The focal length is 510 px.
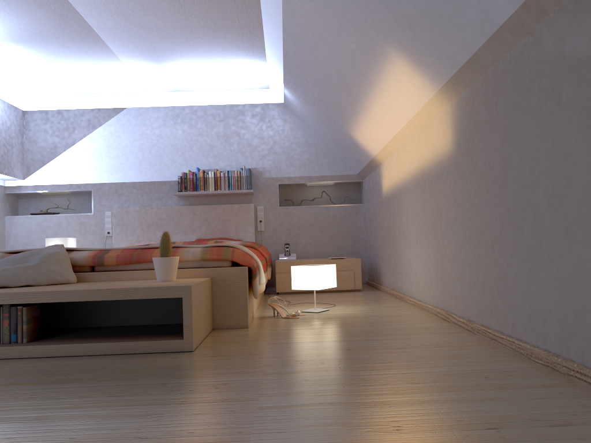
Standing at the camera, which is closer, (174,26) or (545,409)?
(545,409)

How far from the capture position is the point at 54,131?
6.08m

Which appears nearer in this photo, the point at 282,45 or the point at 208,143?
the point at 282,45

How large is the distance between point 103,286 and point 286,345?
3.15 ft

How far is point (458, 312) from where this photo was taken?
112 inches

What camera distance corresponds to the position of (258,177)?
6.10 metres

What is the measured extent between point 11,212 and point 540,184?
6.07m

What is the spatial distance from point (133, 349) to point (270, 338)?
674mm

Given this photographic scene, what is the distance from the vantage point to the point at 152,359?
2.23 metres

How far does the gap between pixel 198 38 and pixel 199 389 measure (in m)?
3.70

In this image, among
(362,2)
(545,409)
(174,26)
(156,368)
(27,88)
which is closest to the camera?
(545,409)

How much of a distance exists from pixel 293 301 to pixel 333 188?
93.6 inches

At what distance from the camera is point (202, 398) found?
1616 mm

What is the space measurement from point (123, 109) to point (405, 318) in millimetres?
4455

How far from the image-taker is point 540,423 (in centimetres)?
128

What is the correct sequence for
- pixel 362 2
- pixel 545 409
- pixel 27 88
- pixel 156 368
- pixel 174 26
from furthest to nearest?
1. pixel 27 88
2. pixel 174 26
3. pixel 362 2
4. pixel 156 368
5. pixel 545 409

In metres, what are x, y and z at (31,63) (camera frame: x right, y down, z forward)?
(-2.61, -1.57, 5.07)

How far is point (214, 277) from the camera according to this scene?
302 centimetres

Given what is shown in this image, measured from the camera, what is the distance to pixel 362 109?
410cm

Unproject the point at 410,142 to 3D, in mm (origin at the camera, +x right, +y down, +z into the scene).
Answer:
(853, -583, 3790)

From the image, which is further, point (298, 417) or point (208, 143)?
point (208, 143)

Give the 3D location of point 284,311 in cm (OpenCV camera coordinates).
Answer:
(-8, 66, 375)

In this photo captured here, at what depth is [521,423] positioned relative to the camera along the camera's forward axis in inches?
50.8
